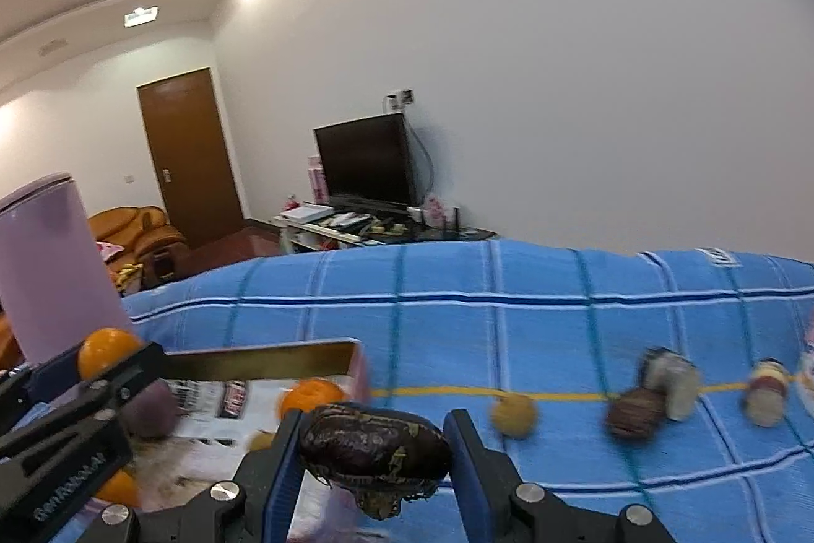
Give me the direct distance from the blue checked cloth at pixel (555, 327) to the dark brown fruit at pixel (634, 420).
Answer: They're about 103 millimetres apart.
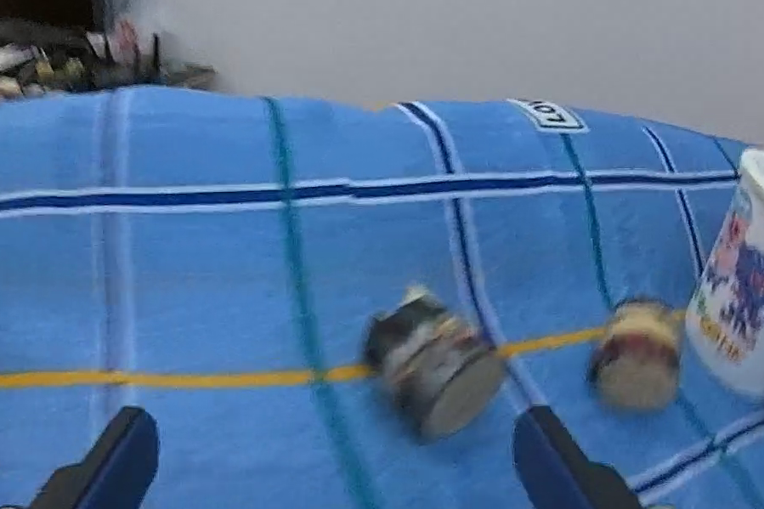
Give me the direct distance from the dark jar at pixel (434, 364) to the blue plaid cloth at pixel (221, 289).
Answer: They're about 93 millimetres apart.
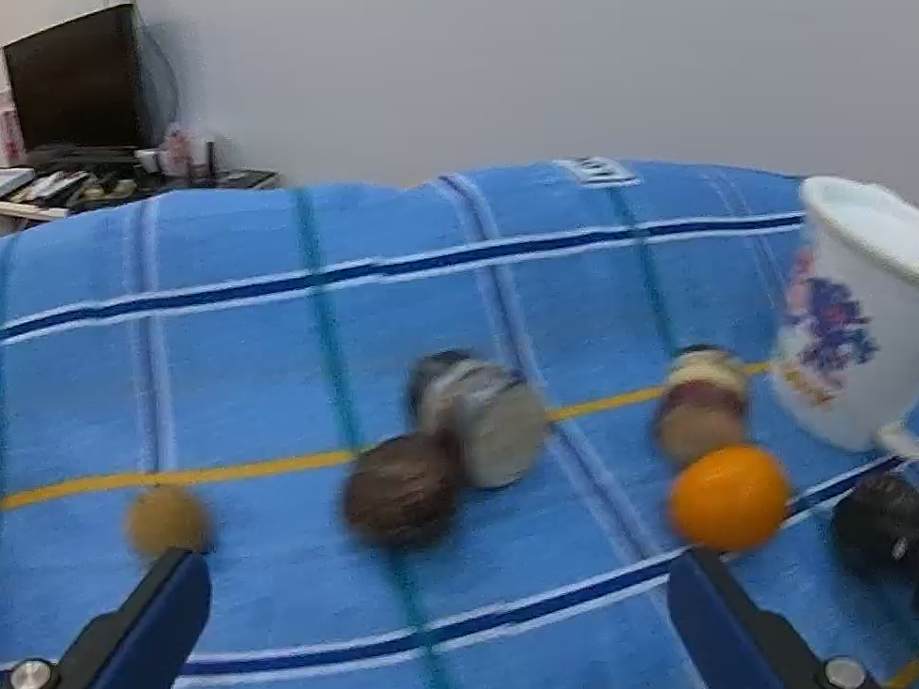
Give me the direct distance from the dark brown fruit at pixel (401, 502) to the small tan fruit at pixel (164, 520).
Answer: They're about 75 millimetres apart.
